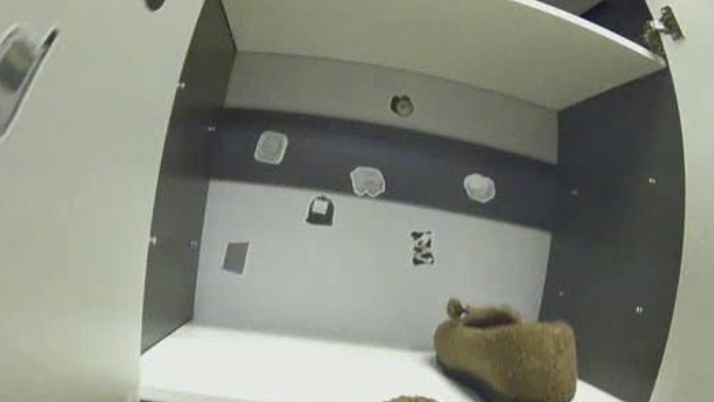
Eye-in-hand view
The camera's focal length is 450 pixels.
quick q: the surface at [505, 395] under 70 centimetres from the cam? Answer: Yes
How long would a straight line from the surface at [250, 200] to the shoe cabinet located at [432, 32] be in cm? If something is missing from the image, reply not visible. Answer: Around 34.5 centimetres
